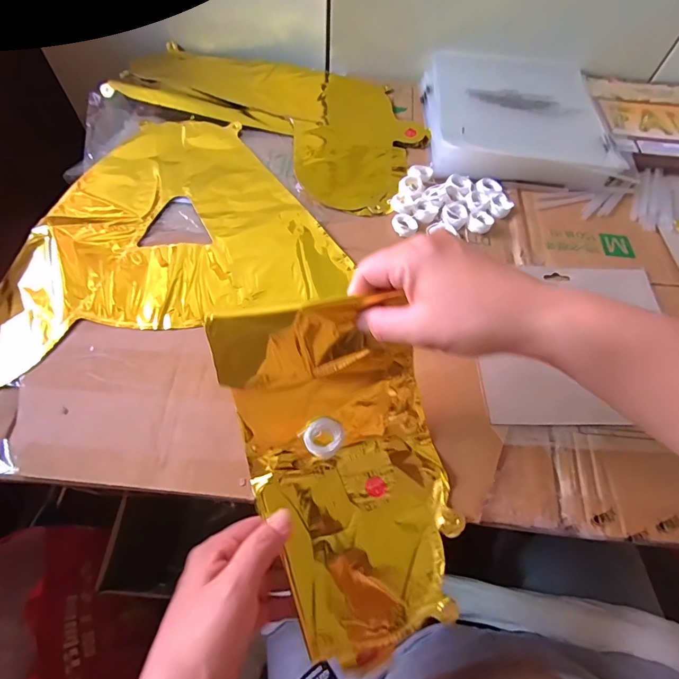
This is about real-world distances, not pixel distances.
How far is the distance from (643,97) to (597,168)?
208 mm

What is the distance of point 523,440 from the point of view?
0.350m

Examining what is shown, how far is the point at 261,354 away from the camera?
0.282 metres

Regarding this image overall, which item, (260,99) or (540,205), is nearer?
(540,205)

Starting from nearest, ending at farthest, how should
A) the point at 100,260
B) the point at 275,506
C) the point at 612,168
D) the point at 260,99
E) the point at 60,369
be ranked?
the point at 275,506 → the point at 60,369 → the point at 100,260 → the point at 612,168 → the point at 260,99

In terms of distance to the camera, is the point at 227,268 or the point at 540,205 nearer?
the point at 227,268

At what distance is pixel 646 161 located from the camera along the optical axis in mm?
517

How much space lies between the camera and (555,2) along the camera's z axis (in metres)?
0.571

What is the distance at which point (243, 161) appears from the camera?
48.2 cm

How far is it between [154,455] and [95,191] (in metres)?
0.305

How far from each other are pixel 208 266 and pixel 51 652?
0.588 meters

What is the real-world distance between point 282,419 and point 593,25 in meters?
0.694

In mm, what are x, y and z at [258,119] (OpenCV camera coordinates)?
(-102, -279, 525)

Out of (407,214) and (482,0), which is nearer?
(407,214)

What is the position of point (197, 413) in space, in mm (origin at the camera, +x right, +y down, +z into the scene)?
(-120, 63, 351)

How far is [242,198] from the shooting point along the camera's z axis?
0.455 metres

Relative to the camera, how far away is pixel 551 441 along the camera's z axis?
13.88 inches

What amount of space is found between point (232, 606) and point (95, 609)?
0.652m

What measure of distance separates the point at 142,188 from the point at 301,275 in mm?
215

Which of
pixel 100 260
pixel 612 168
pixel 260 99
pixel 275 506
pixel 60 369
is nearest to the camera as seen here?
pixel 275 506

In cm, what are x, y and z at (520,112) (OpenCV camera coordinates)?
(22.7, -28.4, 51.9)

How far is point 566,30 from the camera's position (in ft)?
1.948

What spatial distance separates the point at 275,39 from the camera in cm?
59.0
